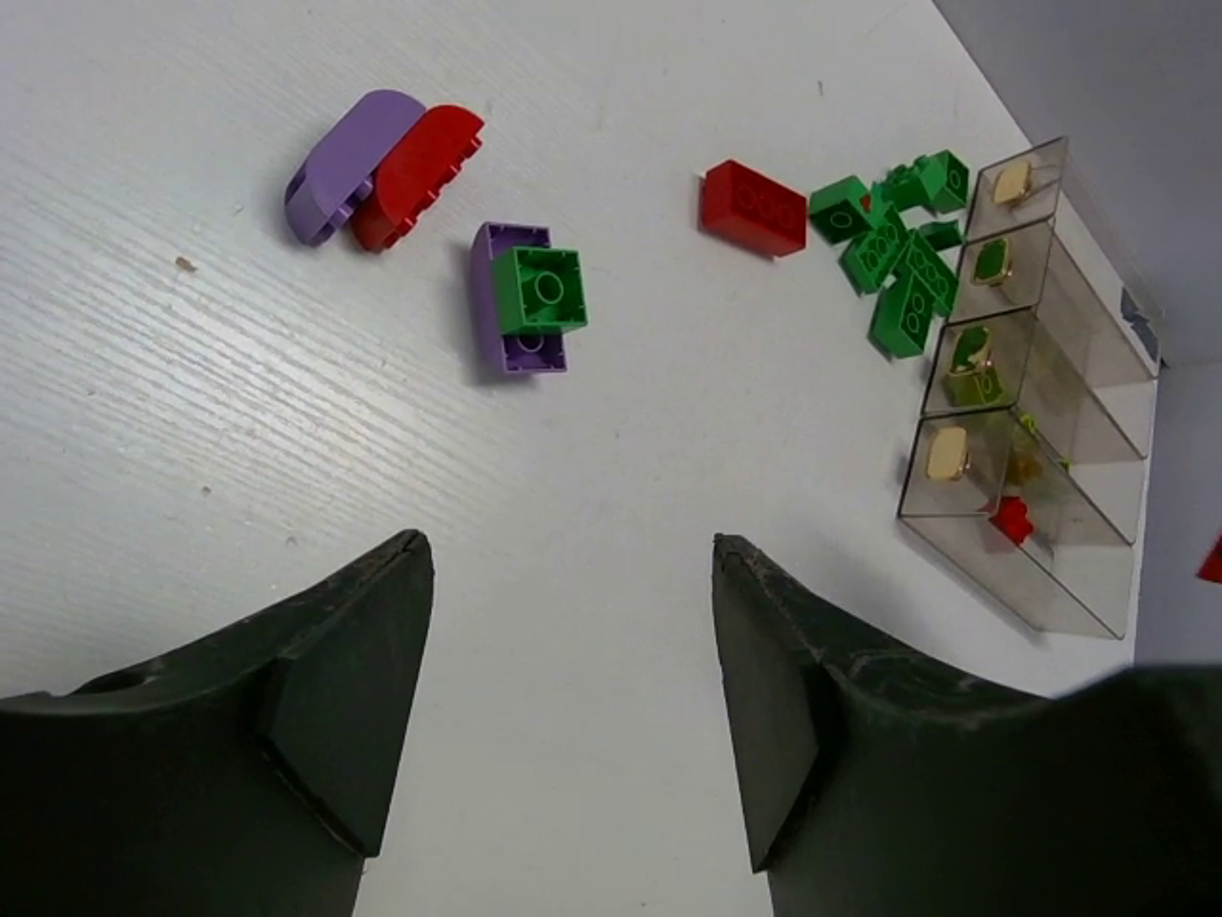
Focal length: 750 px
Prompt: If a pointer landed on the purple brick near (333,180) when it was meant for the green brick near (541,300), which direction would correct it, right or left?
Response: right

Prompt: If the camera panned left, would the purple brick near (333,180)'s distance from the centre of the view grow?
Response: no

